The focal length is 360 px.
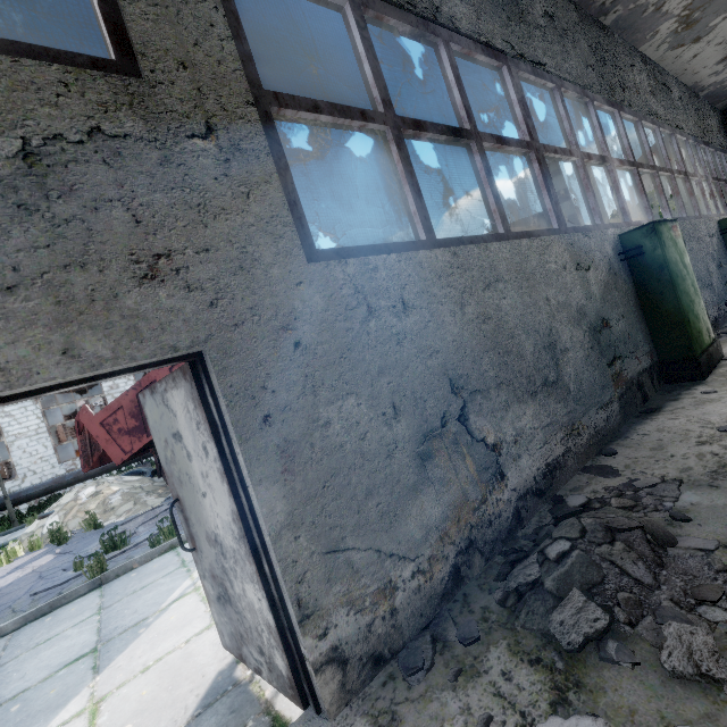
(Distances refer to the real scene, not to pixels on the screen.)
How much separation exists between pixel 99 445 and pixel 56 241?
11217 millimetres

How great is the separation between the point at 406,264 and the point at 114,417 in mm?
10170

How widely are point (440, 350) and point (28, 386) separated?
257cm

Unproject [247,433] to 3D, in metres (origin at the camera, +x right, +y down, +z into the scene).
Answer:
(-0.66, 0.39, 2.05)

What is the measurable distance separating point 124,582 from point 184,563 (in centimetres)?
95

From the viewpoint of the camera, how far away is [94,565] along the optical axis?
18.7ft

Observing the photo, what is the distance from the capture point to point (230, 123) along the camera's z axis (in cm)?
233

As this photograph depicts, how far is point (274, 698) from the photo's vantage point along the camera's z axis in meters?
2.43

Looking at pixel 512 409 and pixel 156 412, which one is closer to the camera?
pixel 156 412

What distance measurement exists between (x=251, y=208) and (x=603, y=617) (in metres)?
3.12

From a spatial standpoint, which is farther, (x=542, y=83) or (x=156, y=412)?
(x=542, y=83)

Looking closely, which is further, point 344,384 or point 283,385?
point 344,384

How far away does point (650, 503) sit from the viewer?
2.97 meters

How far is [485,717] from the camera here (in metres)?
1.79

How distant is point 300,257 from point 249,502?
61.9 inches

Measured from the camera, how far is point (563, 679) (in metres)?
1.84

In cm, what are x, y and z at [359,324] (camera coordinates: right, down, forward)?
(-3, -28, 262)

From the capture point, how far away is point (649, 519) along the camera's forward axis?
2662 mm

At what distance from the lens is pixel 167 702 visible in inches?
106

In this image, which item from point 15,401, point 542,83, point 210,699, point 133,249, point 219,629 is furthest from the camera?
point 542,83

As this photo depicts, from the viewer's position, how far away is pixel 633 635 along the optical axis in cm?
195

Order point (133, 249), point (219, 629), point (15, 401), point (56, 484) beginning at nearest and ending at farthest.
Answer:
point (15, 401), point (133, 249), point (219, 629), point (56, 484)

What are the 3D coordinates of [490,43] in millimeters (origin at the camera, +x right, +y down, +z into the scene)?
(1577, -3983, 4527)
